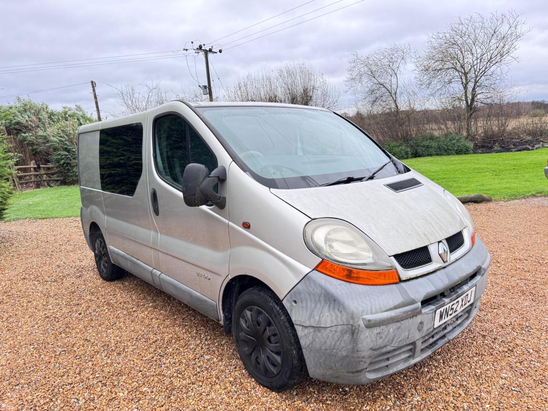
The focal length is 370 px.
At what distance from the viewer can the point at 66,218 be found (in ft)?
32.1

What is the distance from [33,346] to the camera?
3172 millimetres

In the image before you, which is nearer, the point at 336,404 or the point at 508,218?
the point at 336,404

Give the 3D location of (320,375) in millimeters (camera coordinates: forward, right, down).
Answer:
(1998, 256, 927)

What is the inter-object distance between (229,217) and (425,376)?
1641 millimetres

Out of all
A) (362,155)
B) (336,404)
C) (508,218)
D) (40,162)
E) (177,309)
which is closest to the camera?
(336,404)

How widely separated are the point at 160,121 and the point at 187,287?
1.39m

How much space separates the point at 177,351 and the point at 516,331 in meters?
2.69

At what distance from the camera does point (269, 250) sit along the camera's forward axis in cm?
212

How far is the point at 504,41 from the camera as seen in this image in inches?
774

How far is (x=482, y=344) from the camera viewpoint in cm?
274

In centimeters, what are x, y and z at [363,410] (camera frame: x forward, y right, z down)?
(214, 52, 120)

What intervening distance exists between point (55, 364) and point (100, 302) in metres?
1.22

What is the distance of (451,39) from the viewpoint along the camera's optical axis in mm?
20219

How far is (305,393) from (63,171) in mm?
20397

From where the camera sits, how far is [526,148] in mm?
18422

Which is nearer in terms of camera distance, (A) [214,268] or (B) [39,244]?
(A) [214,268]

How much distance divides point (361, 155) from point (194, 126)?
1.33 meters

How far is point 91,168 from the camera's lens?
171 inches

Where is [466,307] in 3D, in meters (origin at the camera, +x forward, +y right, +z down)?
(2.30, 1.21, 0.64)

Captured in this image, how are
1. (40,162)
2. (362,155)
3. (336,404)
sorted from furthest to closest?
(40,162)
(362,155)
(336,404)

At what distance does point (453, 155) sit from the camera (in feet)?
63.0

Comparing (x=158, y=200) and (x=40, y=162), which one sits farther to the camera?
(x=40, y=162)
